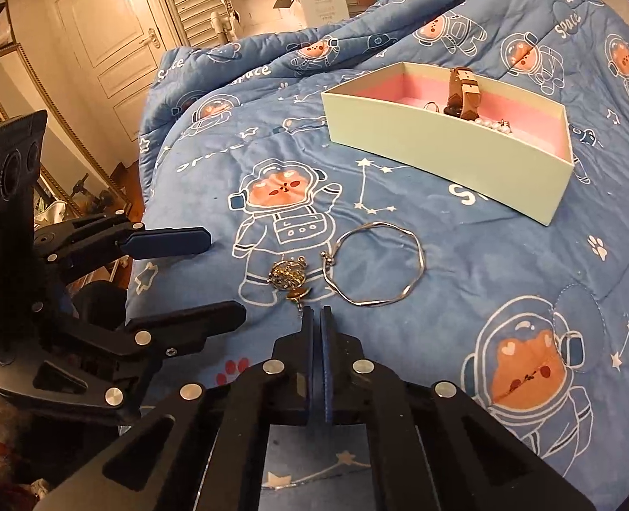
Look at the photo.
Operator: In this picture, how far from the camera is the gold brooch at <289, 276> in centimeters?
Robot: 14.4
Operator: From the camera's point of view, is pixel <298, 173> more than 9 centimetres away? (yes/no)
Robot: yes
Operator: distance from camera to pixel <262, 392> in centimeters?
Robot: 6.9
